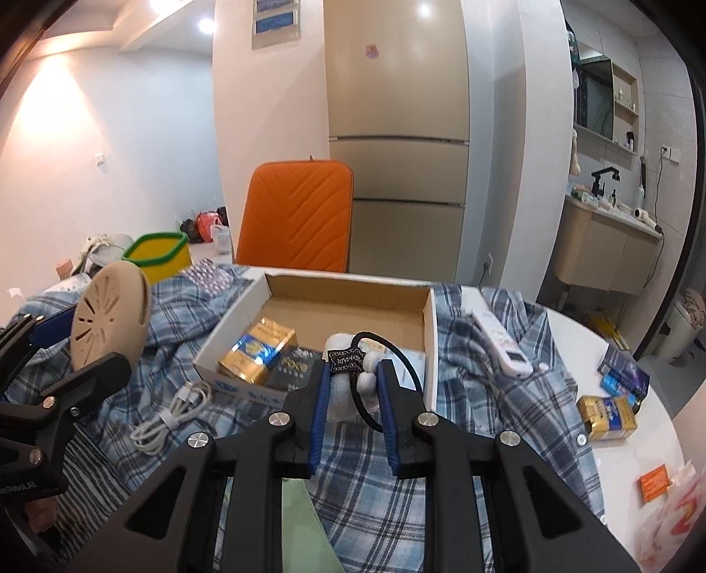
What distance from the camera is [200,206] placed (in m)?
2.786

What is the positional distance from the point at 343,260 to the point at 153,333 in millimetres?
414

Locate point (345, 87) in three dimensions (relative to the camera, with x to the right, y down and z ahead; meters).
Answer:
(-0.027, -0.750, 0.752)

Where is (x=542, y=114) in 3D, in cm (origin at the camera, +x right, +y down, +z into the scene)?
(74.7, -71.8, 68.0)

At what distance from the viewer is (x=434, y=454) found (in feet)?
0.203

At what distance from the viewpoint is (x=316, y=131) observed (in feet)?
4.274

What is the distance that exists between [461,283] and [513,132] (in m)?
1.014

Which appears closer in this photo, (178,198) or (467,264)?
(467,264)

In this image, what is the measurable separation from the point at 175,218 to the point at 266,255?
8.596ft

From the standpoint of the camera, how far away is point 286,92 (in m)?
1.182

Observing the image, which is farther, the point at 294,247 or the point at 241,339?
the point at 294,247

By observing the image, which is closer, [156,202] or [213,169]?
[156,202]

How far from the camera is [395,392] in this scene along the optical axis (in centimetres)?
9.2

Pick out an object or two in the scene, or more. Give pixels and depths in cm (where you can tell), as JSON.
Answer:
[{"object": "white remote", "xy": [501, 341], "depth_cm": 27.6}, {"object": "orange chair", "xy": [298, 220], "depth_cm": 64.1}, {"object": "open cardboard box", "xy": [344, 291], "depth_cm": 36.9}, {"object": "black hair tie", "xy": [353, 374]}]

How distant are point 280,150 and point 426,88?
38.82 inches

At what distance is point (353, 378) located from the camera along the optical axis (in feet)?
0.392

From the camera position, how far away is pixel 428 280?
3.702 feet

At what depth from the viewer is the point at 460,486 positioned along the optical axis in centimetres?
4.8
